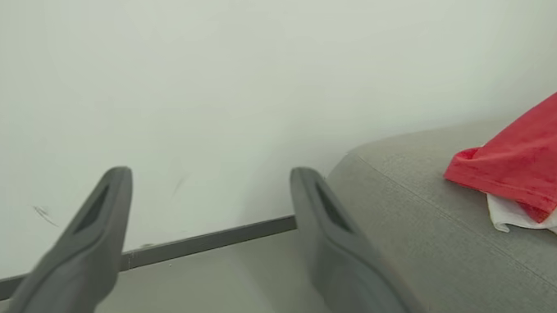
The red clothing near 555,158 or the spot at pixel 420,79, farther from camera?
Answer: The spot at pixel 420,79 is farther.
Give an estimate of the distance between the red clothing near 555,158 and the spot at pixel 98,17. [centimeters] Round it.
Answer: My estimate is 66cm.
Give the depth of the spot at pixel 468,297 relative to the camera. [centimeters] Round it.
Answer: Approximately 55cm.
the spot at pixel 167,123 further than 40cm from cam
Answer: yes
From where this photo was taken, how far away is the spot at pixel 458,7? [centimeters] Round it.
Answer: Maybe 101cm.
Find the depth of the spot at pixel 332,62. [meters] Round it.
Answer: Somewhere near 0.89m.
